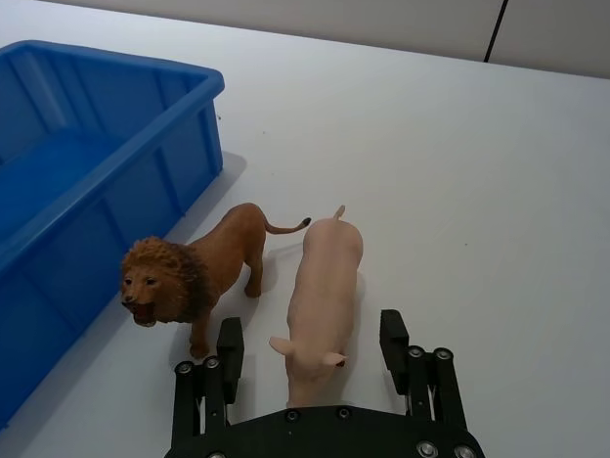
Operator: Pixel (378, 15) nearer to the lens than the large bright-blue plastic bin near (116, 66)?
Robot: No.
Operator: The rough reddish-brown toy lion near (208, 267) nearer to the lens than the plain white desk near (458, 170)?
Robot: Yes.
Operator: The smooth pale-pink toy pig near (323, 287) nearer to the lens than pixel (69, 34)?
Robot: Yes.
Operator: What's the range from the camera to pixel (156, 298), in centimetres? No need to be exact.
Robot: 14 centimetres.
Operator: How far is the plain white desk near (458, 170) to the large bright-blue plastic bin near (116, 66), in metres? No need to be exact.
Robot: 0.26 metres.
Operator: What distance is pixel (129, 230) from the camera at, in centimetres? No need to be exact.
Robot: 21 centimetres.
